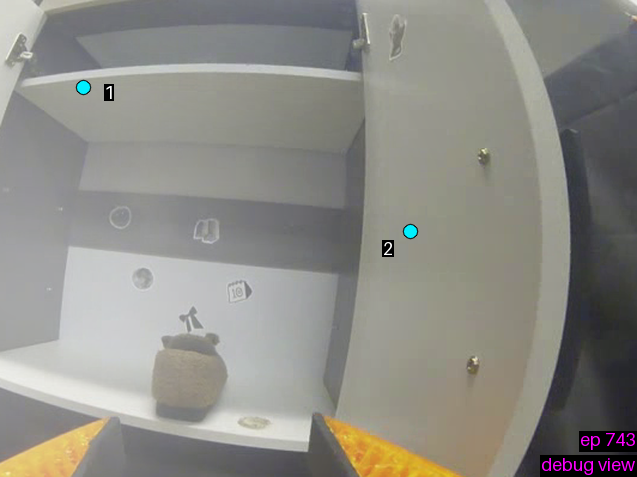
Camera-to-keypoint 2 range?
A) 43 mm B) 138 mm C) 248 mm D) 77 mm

C

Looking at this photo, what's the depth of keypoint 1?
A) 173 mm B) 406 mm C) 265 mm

B

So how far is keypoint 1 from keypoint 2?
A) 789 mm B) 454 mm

B

